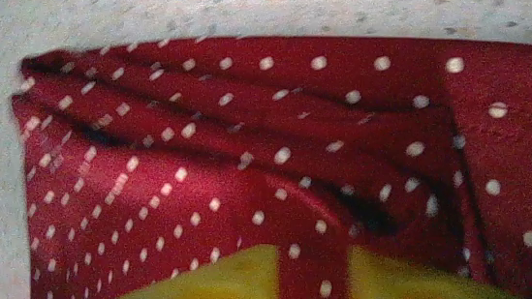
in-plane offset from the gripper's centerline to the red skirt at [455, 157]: right 3.2 centimetres and up 2.8 centimetres
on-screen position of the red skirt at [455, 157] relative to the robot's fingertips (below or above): above
